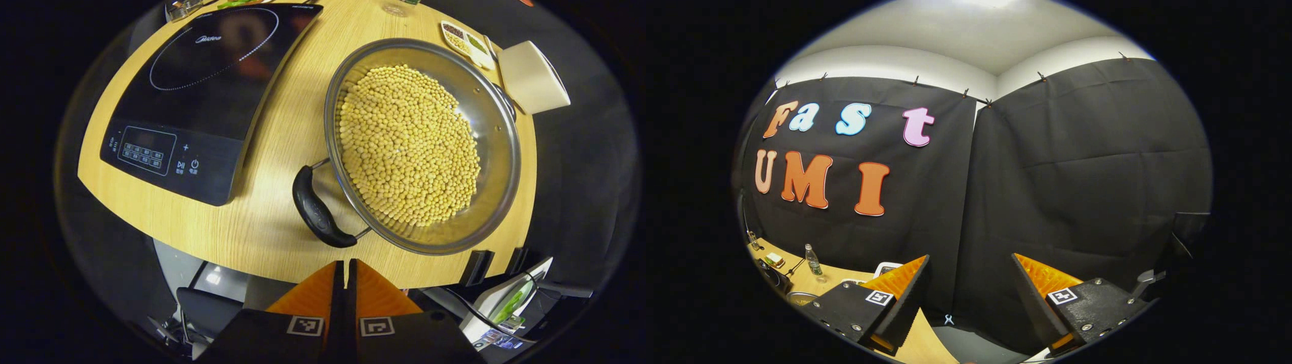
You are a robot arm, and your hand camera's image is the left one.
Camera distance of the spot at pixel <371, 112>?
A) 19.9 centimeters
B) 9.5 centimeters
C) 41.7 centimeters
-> A
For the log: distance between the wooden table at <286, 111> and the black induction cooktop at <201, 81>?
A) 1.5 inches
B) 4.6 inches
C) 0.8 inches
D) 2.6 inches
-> B
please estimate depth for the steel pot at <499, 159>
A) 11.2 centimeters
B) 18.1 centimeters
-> B
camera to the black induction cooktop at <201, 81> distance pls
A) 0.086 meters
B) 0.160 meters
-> B
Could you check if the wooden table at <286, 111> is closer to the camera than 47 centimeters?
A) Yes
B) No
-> A
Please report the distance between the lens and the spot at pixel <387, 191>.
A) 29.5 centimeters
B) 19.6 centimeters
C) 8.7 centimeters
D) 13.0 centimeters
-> B
